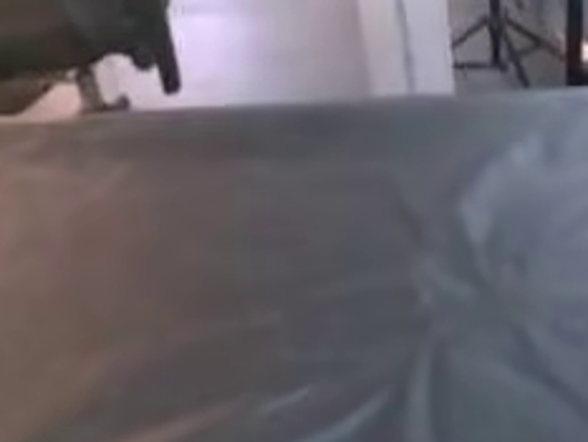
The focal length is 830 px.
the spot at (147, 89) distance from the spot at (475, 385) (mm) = 2489
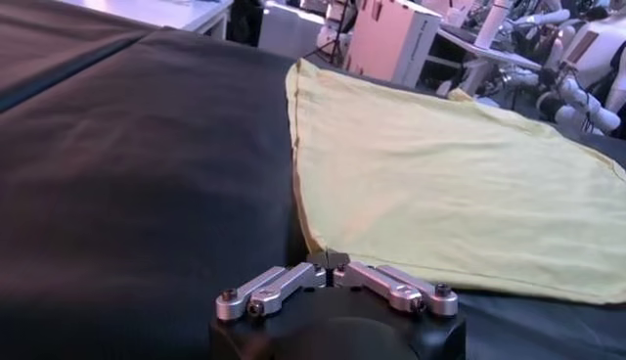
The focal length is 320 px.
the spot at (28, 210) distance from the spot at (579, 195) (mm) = 609
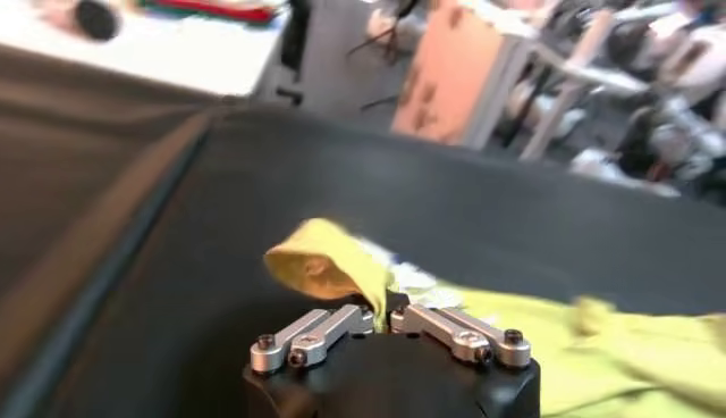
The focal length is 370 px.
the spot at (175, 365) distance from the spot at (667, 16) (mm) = 3185
